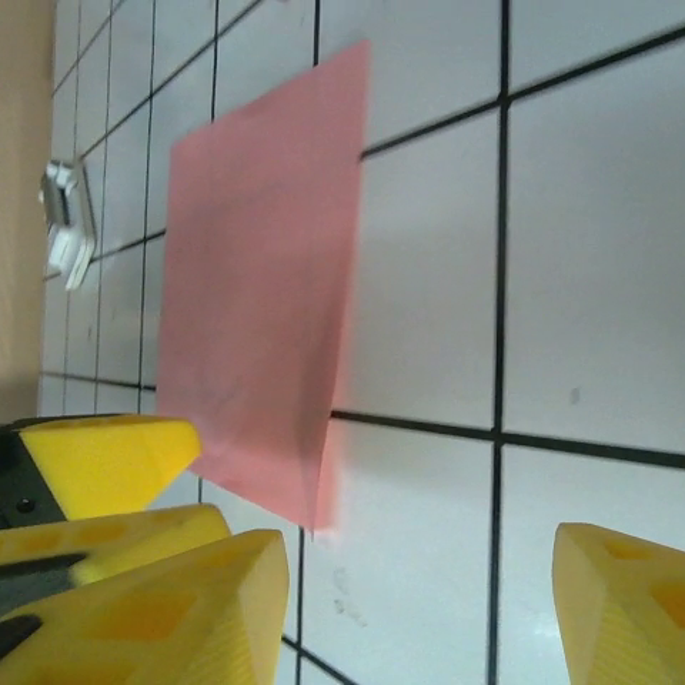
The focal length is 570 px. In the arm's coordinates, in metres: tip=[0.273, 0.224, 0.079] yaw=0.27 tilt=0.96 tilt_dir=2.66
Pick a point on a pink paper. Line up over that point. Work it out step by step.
Pink paper: at (264, 191)
Spot straight below the gripper: (614, 508)
Offset right in the image ≈ -0.164 m
Offset up in the image ≈ 0.132 m
Image right, in the arm's axes = (cos(yaw), sin(yaw)) = (cos(0.27), sin(0.27)) = (0.964, 0.267)
Image up, in the arm's axes = (-sin(yaw), cos(yaw)) = (-0.267, 0.964)
Move = offset right * image right + offset up * image up = -0.164 * (0.964, 0.267) + 0.132 * (-0.267, 0.964) = (-0.193, 0.083) m
Target = tip + move = (0.273, 0.224) + (-0.193, 0.083) = (0.080, 0.307) m
Distance to move = sqrt((-0.193)^2 + 0.083^2) = 0.210 m
Lined up to begin with (within 0.02 m)? 0.210 >= 0.02, so no
